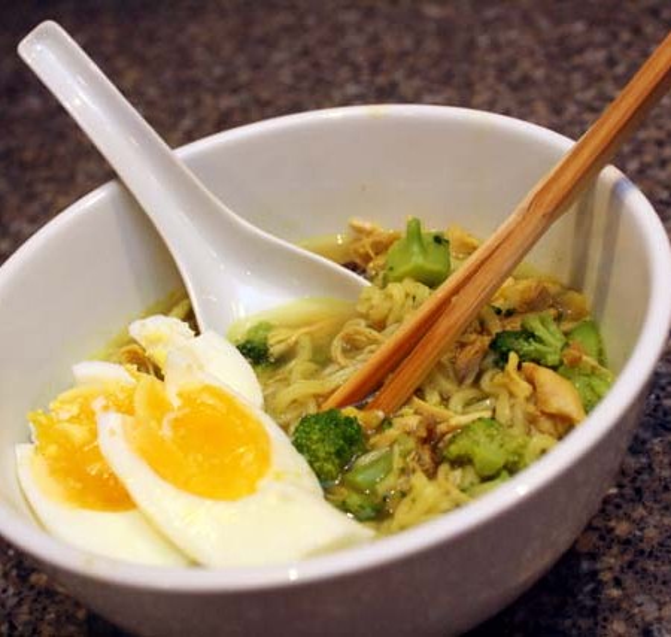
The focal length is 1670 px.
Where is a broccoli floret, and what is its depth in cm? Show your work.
Location: (488, 448)
Edge pixels: (448, 443), (525, 452)
Size in pixels = sqrt((525 - 448)**2 + (452 - 443)**2) = 78 px
True size ~ 1.7 cm
Depth = focal length * true size / size in pixels = 1670 * 1.7 / 78 = 36.4 cm
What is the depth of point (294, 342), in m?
0.43
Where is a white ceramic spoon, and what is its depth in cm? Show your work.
Location: (179, 199)
Edge pixels: (24, 41), (284, 300)
Size in pixels = sqrt((284 - 24)**2 + (300 - 41)**2) = 367 px
True size ~ 9.6 cm
Depth = focal length * true size / size in pixels = 1670 * 9.6 / 367 = 43.7 cm
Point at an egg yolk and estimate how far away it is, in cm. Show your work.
Location: (200, 440)
Edge pixels: (134, 406), (266, 472)
Size in pixels = sqrt((266 - 134)**2 + (472 - 406)**2) = 148 px
True size ~ 3.2 cm
Depth = focal length * true size / size in pixels = 1670 * 3.2 / 148 = 36.1 cm
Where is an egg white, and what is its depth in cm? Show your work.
Location: (236, 519)
Edge pixels: (105, 457), (370, 537)
Size in pixels = sqrt((370 - 105)**2 + (537 - 457)**2) = 277 px
True size ~ 5.7 cm
Depth = focal length * true size / size in pixels = 1670 * 5.7 / 277 = 34.4 cm
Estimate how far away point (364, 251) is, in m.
0.45
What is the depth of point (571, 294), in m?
0.41
